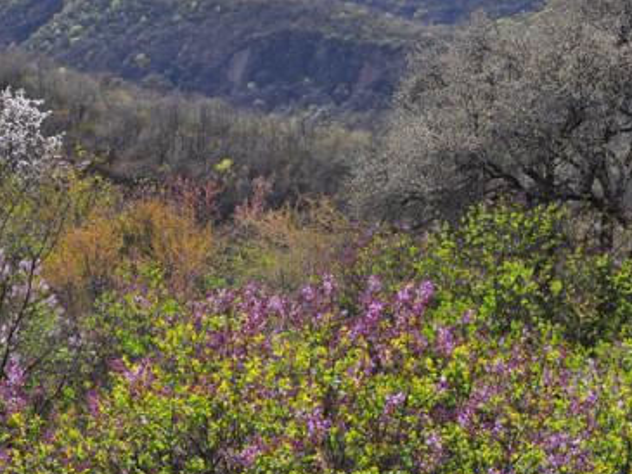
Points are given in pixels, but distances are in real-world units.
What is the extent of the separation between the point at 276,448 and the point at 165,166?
3311 centimetres

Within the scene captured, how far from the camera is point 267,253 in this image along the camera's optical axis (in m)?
19.7

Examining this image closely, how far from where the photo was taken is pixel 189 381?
5.80 m

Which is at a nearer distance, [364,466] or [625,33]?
[364,466]

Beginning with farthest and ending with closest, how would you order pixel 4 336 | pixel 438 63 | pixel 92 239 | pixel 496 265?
pixel 438 63 > pixel 92 239 > pixel 496 265 > pixel 4 336

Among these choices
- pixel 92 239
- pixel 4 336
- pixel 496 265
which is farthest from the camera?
pixel 92 239

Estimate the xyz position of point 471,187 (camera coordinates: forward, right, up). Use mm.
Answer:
(16048, 2825, 894)

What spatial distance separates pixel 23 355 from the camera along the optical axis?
28.9 feet

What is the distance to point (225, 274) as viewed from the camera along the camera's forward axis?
17946mm

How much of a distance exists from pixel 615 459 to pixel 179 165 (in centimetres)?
3474

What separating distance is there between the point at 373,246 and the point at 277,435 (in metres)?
6.74

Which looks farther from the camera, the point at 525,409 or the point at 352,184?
the point at 352,184

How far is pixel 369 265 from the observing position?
39.1 feet

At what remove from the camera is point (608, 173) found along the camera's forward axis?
51.2 feet

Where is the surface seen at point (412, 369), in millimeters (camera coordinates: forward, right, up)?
(6144, 667, -907)

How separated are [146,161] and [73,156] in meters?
3.13

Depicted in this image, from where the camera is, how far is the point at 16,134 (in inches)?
1203

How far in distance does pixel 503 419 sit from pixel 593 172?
34.1 ft

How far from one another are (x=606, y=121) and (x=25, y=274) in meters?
10.2

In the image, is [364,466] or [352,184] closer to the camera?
[364,466]

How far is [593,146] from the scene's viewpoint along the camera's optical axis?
1495cm

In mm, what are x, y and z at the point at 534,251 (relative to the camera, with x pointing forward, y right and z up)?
(11490, 2842, -195)

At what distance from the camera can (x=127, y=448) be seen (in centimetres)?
564
